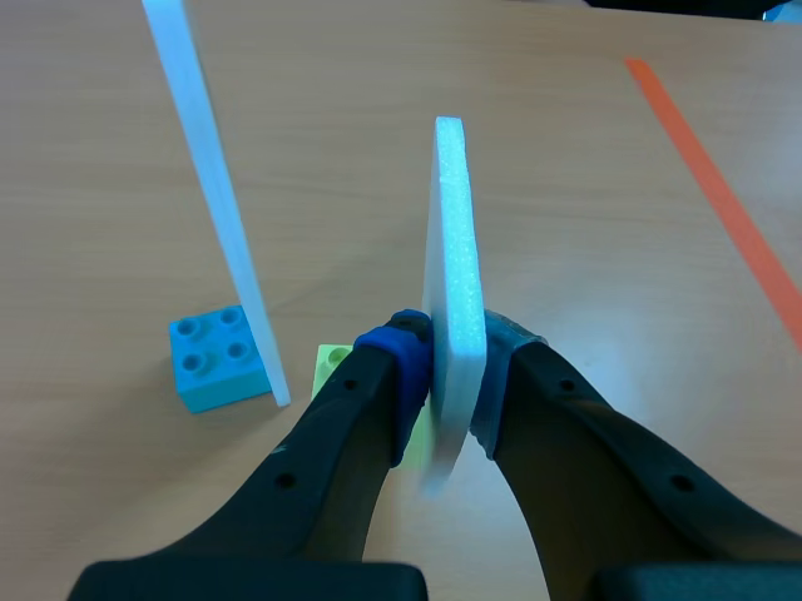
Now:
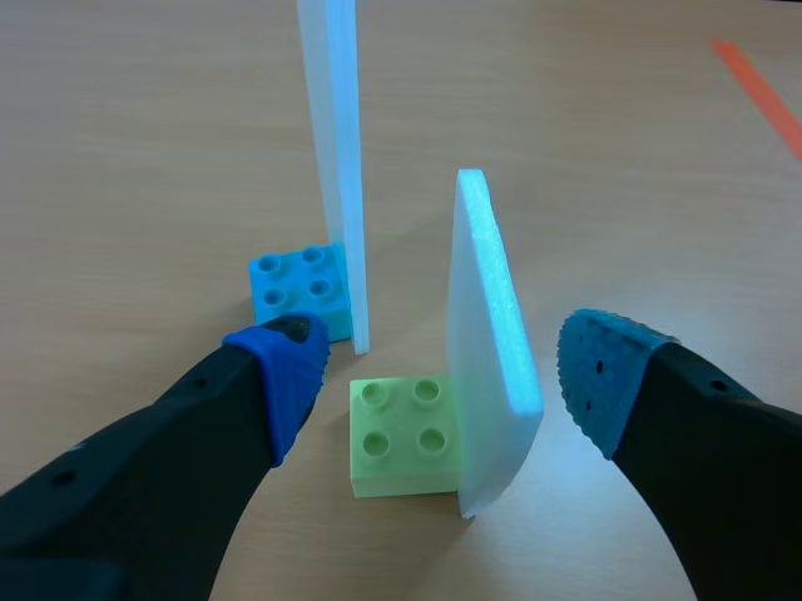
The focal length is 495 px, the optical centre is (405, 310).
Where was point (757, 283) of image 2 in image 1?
[654, 309]
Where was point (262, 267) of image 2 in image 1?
[181, 330]
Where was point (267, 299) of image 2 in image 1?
[186, 365]
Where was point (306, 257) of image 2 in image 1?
[224, 317]
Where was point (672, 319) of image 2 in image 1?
[576, 351]
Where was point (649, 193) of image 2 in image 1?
[561, 222]
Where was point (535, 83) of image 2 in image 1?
[456, 109]
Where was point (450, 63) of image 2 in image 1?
[374, 89]
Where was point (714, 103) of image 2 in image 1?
[625, 125]
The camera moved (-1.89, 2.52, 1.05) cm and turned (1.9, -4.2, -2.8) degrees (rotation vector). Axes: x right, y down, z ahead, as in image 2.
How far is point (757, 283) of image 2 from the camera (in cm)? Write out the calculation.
Same point in image 1: (654, 309)
Lens distortion: small
Corrected for the turn = (654, 309) rotated by (-1.9, 4.2, 2.8) degrees = (701, 339)
Parallax in x = 701 - 757 = -56 px
Pixels from centre = 701 - 405 = 296 px
Depth = (focal length × move right - pixels from centre × move ahead) / parallax = (495 × (-1.89) - 296 × 1.05) / (-56) = (-935.55 - 310.8) / (-56) = -1246.35 / (-56) = 22.3 cm
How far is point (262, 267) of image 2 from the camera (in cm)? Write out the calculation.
Same point in image 1: (181, 330)
Lens distortion: small
Corrected for the turn = (181, 330) rotated by (-1.9, 4.2, 2.8) degrees = (222, 336)
Parallax in y = 336 - 267 = 69 px
Pixels from centre = 336 - 310 = 26 px
Depth = (focal length × move down - pixels from centre × move ahead) / parallax = (495 × 2.52 - 26 × 1.05) / 69 = (1247.4 - 27.3) / 69 = 1220.1 / 69 = 17.7 cm
